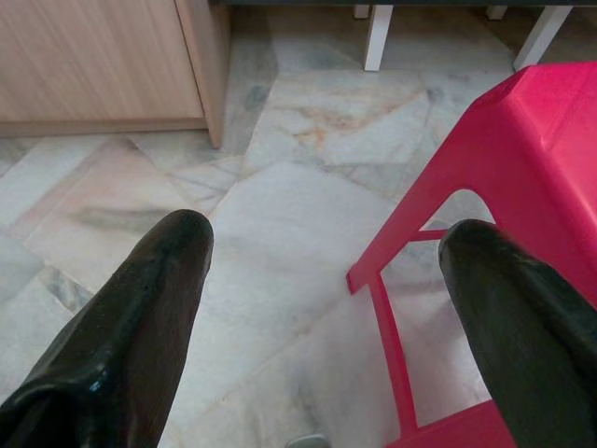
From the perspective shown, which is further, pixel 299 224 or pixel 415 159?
pixel 415 159

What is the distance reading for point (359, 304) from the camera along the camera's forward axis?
644 mm

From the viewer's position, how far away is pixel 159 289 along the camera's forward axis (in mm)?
67

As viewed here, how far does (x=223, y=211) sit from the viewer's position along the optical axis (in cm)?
74.0

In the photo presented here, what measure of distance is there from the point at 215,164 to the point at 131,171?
0.574ft

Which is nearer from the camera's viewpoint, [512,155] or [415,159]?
[512,155]

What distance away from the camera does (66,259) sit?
0.681m

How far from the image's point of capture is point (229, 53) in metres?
0.946

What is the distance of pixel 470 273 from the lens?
87 mm

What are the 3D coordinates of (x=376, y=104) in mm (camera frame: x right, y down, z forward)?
(196, -289, 910)

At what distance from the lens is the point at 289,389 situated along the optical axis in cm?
57.2

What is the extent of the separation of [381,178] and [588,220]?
594 millimetres

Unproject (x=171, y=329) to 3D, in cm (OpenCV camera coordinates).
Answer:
(-2.4, 2.1, 7.2)

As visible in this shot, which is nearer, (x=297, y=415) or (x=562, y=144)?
(x=562, y=144)

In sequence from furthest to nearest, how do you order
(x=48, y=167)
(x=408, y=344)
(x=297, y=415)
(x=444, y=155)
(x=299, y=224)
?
1. (x=48, y=167)
2. (x=299, y=224)
3. (x=408, y=344)
4. (x=297, y=415)
5. (x=444, y=155)

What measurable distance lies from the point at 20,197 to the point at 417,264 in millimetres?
787

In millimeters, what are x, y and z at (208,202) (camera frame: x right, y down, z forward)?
(-174, -42, 751)

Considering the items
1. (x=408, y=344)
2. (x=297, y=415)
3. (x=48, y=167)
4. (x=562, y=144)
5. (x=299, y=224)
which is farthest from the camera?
(x=48, y=167)

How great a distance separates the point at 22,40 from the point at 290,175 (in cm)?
49.8

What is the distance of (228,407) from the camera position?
1.830 ft

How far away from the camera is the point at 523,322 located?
0.069 meters

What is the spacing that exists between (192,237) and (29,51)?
0.716 metres

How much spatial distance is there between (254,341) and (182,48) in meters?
0.489
